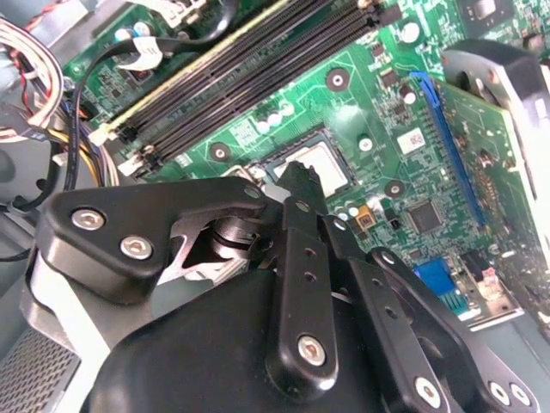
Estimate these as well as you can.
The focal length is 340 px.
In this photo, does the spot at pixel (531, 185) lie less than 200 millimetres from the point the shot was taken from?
Yes.

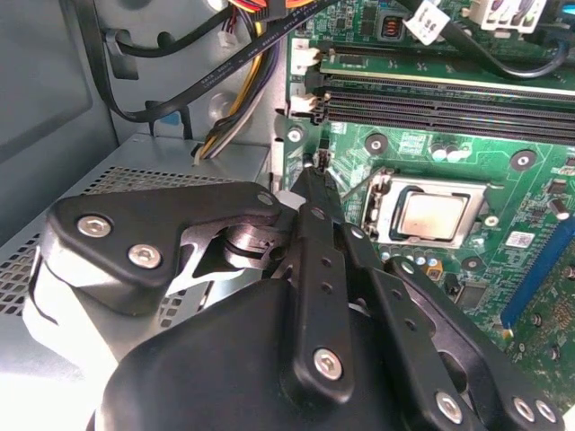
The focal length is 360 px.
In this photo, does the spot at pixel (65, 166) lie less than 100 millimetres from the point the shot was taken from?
No.

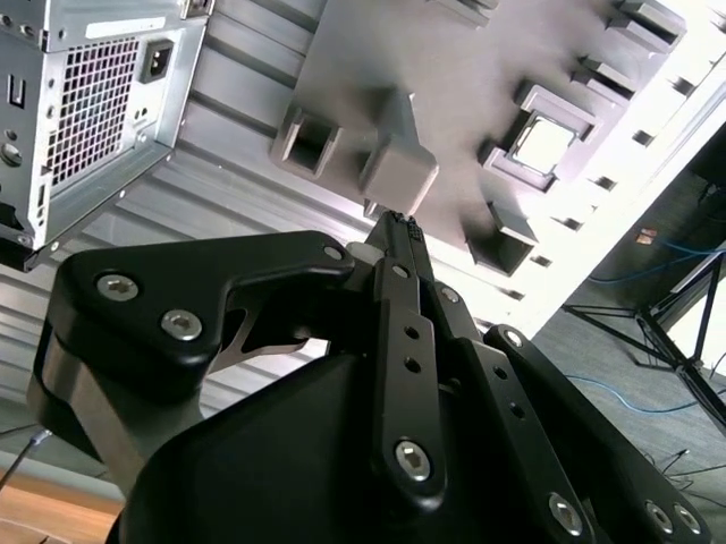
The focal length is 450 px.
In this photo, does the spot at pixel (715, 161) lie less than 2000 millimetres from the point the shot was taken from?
Yes.

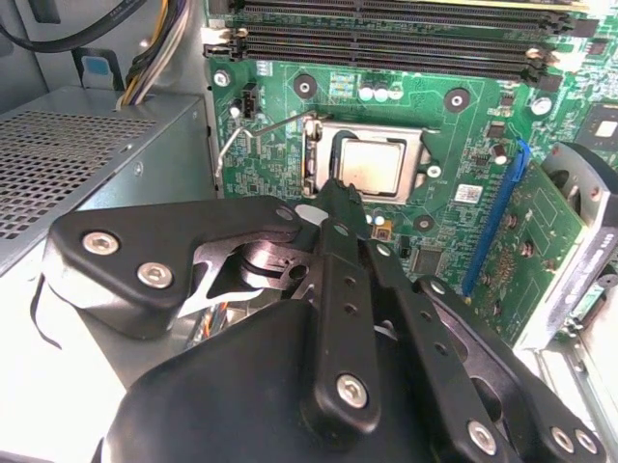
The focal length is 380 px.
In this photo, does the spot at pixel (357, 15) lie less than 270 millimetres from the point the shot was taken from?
Yes.

